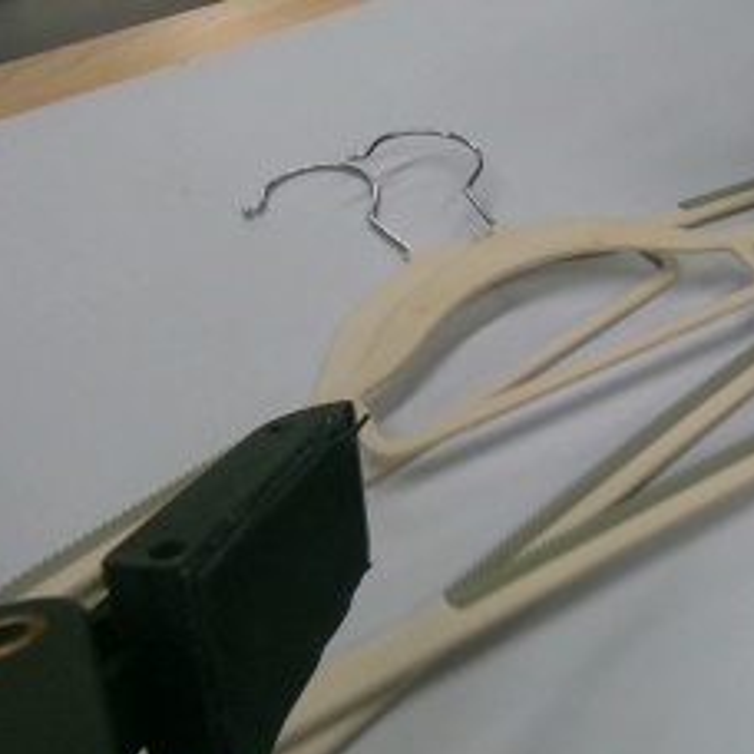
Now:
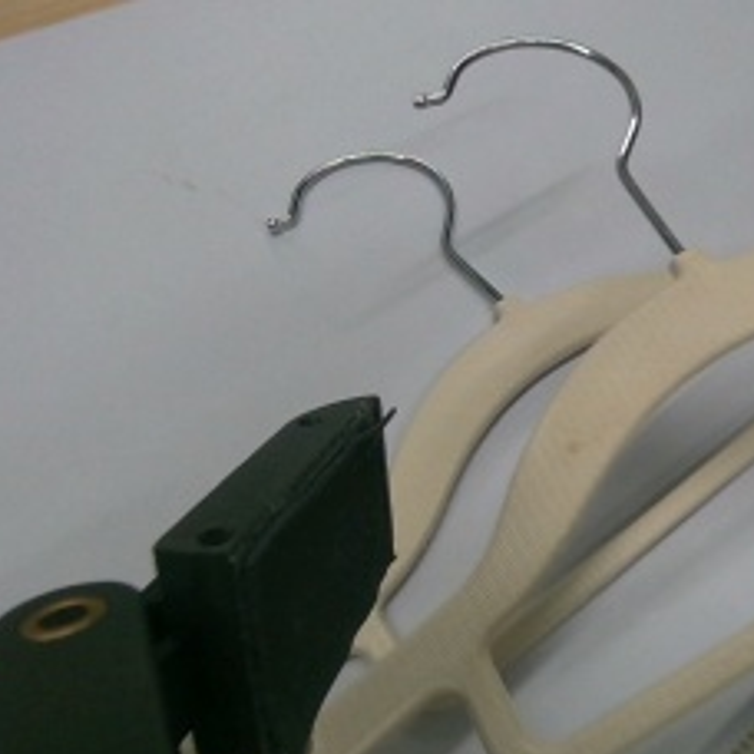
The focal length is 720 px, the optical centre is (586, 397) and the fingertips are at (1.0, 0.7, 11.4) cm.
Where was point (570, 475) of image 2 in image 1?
[417, 324]
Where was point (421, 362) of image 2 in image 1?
[354, 289]
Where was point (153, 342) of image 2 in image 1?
[162, 287]
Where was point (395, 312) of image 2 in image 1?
[334, 261]
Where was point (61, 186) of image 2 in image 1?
[92, 195]
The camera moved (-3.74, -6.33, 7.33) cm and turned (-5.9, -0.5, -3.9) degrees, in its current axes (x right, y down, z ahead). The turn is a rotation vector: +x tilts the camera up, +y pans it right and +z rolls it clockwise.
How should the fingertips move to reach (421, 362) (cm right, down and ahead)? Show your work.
In image 1: (354, 289)
Lens distortion: small
With the camera's turn undone = (354, 289) rotated by (5.9, 0.5, 3.9) degrees = (366, 196)
Disparity in y = 196 - 362 = -166 px
Pixels from centre = 196 - 397 = -201 px
Depth = (focal length * move down - pixels from centre * move ahead) / disparity = (720 * (-6.33) - (-201) * 7.33) / (-166) = (-4557.6 - (-1473.33)) / (-166) = -3084.27 / (-166) = 18.6 cm
Right of the camera = (x - centre x) * depth / focal length = (421 - 586) * 18.6 / 720 = -4.3 cm
Down from the camera = (y - centre y) * depth / focal length = (362 - 397) * 18.6 / 720 = -0.9 cm
From the fingertips = (right, down, depth) - fingertips = (-4.3, -0.9, 18.6) - (1.0, 0.7, 11.4) = (-5.3, -1.6, 7.2) cm
Between the fingers? no
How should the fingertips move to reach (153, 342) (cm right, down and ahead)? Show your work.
In image 1: (162, 287)
Lens distortion: small
With the camera's turn undone = (162, 287) rotated by (5.9, 0.5, 3.9) degrees = (172, 181)
Disparity in y = 181 - 342 = -161 px
Pixels from centre = 181 - 397 = -216 px
Depth = (focal length * move down - pixels from centre * move ahead) / disparity = (720 * (-6.33) - (-216) * 7.33) / (-161) = (-4557.6 - (-1583.28)) / (-161) = -2974.32 / (-161) = 18.5 cm
Right of the camera = (x - centre x) * depth / focal length = (153 - 586) * 18.5 / 720 = -11.1 cm
Down from the camera = (y - centre y) * depth / focal length = (342 - 397) * 18.5 / 720 = -1.4 cm
From the fingertips = (right, down, depth) - fingertips = (-11.1, -1.4, 18.5) - (1.0, 0.7, 11.4) = (-12.1, -2.1, 7.1) cm
Between the fingers? no
